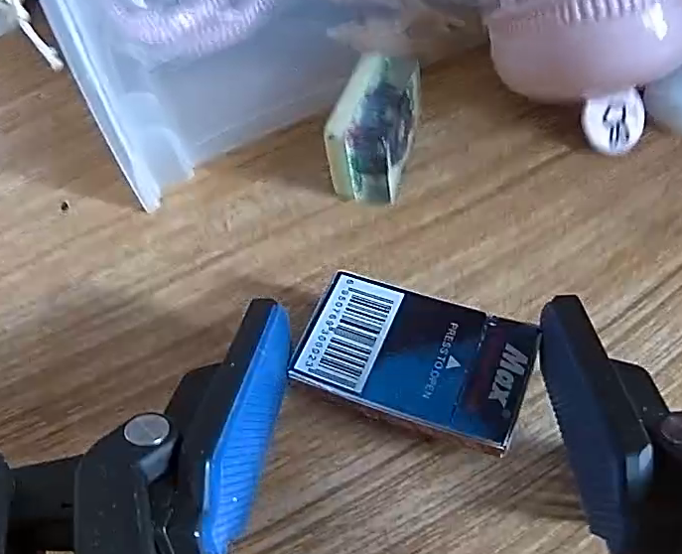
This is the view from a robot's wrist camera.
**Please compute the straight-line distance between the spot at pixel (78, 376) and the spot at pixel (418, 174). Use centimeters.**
I'd say 10.8 centimeters.

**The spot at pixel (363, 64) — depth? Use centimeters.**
Maybe 16.1 centimeters.

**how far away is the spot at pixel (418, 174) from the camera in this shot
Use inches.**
The spot at pixel (418, 174) sits about 6.7 inches away.

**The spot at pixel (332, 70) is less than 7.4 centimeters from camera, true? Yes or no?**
no

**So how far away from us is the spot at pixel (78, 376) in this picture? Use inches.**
Somewhere near 5.8 inches.

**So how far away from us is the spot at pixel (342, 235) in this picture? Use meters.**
Looks like 0.161 meters.

